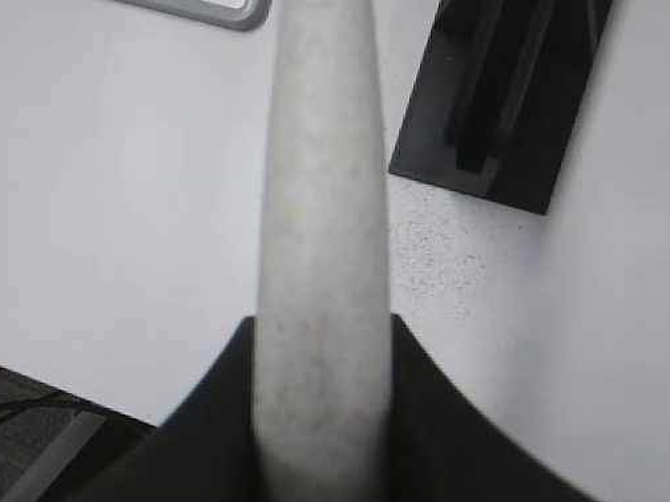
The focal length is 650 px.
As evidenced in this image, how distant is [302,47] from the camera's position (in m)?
0.09

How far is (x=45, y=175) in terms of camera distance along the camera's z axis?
0.36 meters

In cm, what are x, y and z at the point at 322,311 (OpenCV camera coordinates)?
(-0.2, 0.8, 8.4)

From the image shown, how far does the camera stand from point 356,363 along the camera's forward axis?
0.08 meters

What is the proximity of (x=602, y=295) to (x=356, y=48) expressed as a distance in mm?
251

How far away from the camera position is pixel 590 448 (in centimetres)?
30.5

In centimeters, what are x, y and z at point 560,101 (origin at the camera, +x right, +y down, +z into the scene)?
(10.6, -7.1, 30.7)

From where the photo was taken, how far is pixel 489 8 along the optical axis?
198 millimetres

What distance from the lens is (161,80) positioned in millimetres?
351

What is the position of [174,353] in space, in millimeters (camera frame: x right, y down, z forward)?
(-84, 54, 345)

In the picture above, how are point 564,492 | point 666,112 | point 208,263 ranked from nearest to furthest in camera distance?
point 564,492 < point 666,112 < point 208,263

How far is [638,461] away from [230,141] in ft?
0.82

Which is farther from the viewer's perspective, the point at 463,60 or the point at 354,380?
the point at 463,60

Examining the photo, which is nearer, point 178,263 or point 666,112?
point 666,112

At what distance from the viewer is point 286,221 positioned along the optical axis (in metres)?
0.09

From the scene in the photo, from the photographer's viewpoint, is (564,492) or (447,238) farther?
(447,238)

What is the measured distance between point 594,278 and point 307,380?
25.5 cm

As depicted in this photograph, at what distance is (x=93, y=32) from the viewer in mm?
359

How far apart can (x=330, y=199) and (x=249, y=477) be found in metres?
0.04

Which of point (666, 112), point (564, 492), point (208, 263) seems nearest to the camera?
point (564, 492)

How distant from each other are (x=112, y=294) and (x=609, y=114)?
26.8cm

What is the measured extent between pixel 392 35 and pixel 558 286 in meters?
0.15

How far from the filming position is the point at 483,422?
0.08 metres
